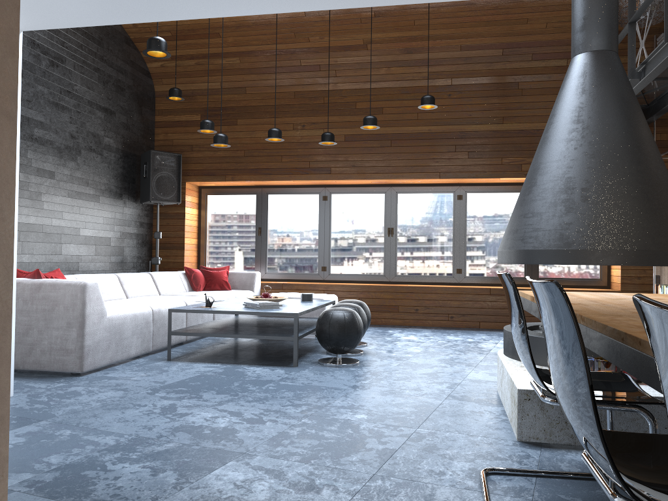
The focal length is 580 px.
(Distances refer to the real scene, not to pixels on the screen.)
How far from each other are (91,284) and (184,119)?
15.4ft

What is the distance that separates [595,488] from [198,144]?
7199 mm

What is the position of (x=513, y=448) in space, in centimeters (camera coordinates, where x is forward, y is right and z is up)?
(267, 83, -92)

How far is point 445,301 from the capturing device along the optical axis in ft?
25.0

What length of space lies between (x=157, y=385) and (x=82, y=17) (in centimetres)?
233

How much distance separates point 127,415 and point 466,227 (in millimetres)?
5842

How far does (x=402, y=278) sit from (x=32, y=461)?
6199 millimetres

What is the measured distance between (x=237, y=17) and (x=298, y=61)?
39.5 inches

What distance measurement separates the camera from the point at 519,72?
7.46 metres

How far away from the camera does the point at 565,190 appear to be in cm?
342

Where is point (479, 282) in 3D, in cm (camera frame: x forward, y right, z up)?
(797, 200, -46)

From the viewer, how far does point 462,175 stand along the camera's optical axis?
7.60 meters

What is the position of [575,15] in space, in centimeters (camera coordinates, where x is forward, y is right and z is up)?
(376, 157, 152)

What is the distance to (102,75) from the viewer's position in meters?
7.15

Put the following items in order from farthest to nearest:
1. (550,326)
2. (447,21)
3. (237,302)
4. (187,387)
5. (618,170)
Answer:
(447,21) > (237,302) > (187,387) > (618,170) > (550,326)

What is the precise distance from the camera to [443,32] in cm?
721

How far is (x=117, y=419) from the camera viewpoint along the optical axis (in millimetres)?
3057

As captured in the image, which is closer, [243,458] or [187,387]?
[243,458]

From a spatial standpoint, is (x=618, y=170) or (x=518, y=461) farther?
(x=618, y=170)

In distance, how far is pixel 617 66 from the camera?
3618mm

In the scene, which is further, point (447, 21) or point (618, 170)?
point (447, 21)

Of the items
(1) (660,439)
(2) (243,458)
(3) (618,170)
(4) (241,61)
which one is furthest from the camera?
(4) (241,61)

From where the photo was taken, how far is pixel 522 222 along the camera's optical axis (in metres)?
3.61
